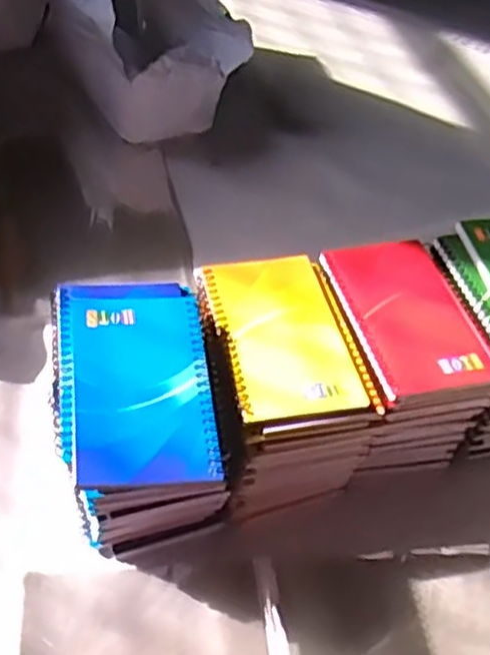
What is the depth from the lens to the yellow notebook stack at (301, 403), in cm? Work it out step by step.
Opposite edges: (276, 258), (311, 499)
True size across the view ~ 17.6 cm
Size in the image = sqrt((311 - 276)**2 + (499 - 258)**2) = 244 px
Focal length ~ 730 px
Distance from the camera = focal length * true size / size in the image = 730 * 17.6 / 244 = 52.7 cm
